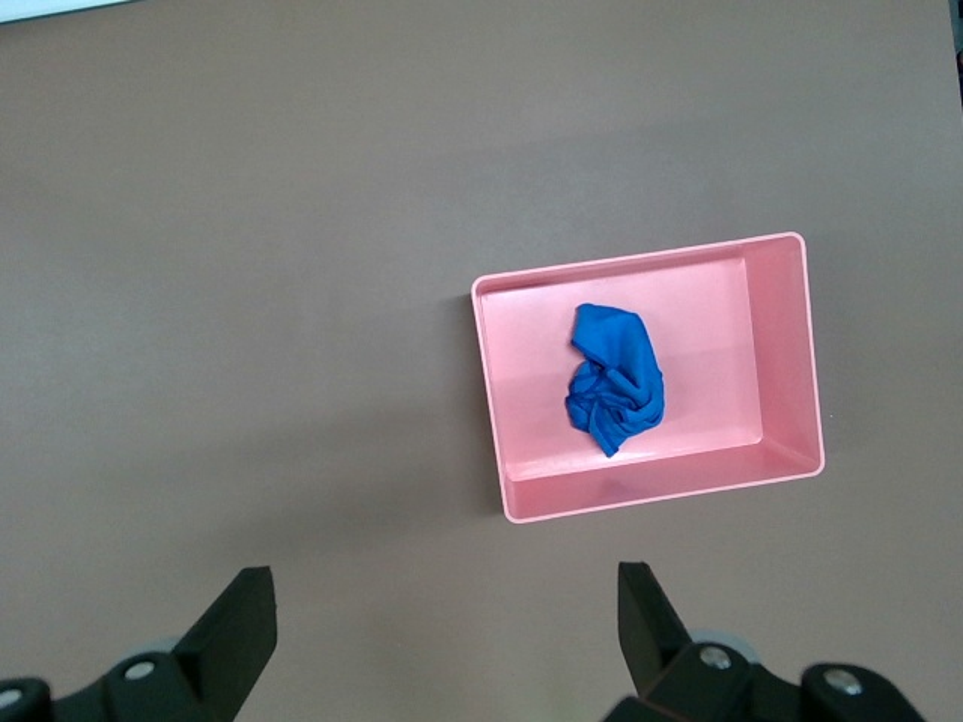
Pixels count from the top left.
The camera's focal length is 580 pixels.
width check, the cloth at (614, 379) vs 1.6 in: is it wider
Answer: Yep
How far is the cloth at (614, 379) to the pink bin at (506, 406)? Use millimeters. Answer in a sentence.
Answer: Between the cloth at (614, 379) and the pink bin at (506, 406), the distance is 124 mm.
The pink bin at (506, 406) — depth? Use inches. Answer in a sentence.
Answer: From the lens, the pink bin at (506, 406) is about 25.6 in away.
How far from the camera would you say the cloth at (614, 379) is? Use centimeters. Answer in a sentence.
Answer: The depth of the cloth at (614, 379) is 60.6 cm.
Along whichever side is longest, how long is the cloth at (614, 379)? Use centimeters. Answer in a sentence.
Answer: The real-world length of the cloth at (614, 379) comes to approximately 15.8 cm.
